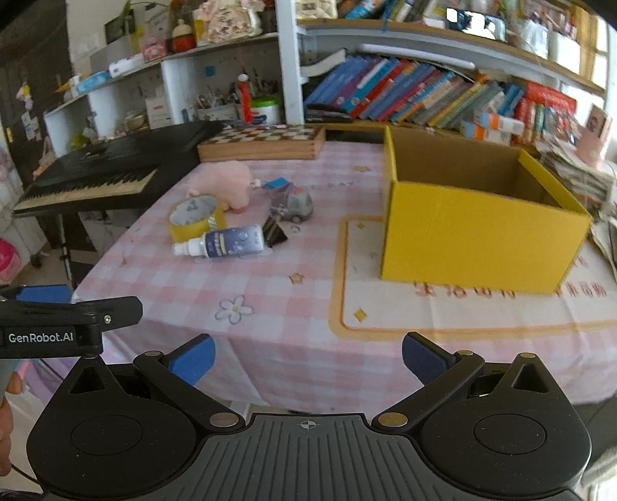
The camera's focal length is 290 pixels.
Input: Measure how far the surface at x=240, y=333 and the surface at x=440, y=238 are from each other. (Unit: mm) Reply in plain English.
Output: A straight line from the surface at x=240, y=333 to the surface at x=440, y=238 would be 207 mm long.
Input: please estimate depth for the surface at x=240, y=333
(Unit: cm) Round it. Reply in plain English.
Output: The distance between the lens and the surface at x=240, y=333 is 26 cm.
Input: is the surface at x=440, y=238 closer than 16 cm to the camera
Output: no
